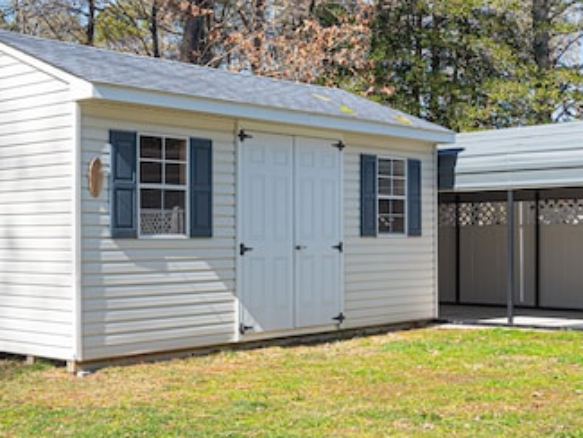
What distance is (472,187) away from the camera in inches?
480

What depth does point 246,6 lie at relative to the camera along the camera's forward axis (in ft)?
64.2

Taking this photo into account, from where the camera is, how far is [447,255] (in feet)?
52.9

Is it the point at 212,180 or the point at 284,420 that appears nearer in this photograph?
the point at 284,420

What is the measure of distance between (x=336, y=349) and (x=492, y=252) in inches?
246

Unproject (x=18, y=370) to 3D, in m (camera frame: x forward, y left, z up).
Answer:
(8.17, 2.38, -1.33)

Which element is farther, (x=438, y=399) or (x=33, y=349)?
(x=33, y=349)

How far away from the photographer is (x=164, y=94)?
8.57 m

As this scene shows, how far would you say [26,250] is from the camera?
851 centimetres

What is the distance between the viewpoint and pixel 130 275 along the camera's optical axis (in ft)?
27.9

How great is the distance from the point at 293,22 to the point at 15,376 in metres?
13.2

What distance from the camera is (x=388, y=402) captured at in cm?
679

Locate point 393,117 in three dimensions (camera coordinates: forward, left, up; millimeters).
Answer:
(12046, -1277, 1271)

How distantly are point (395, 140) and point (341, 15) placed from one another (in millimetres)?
8515

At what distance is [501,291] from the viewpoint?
15.4 metres

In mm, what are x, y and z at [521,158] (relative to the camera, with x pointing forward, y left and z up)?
(11868, -2812, 736)

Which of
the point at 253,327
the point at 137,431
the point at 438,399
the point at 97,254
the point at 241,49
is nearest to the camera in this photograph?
the point at 137,431

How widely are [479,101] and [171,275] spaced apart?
13005mm

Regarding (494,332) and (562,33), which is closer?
(494,332)

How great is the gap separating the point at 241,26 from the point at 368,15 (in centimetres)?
267

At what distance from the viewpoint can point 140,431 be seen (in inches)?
226

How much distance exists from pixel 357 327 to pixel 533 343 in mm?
2028

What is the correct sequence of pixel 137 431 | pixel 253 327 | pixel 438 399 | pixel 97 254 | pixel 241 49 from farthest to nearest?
pixel 241 49, pixel 253 327, pixel 97 254, pixel 438 399, pixel 137 431
